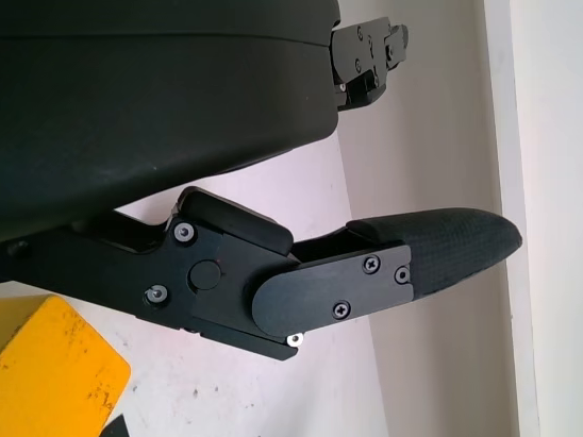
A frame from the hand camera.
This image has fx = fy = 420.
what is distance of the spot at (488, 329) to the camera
I'd estimate 0.519 m.
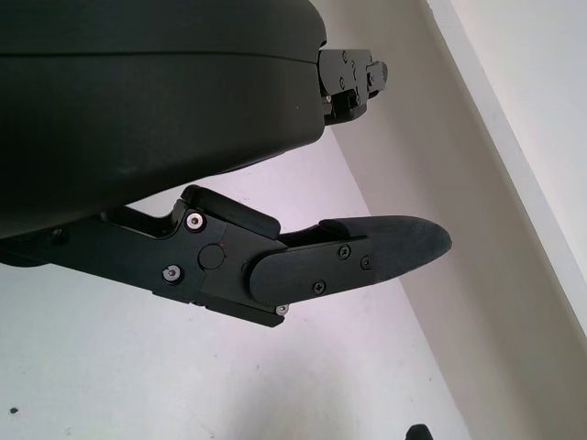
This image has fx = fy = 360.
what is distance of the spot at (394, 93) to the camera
I'd estimate 0.424 m.
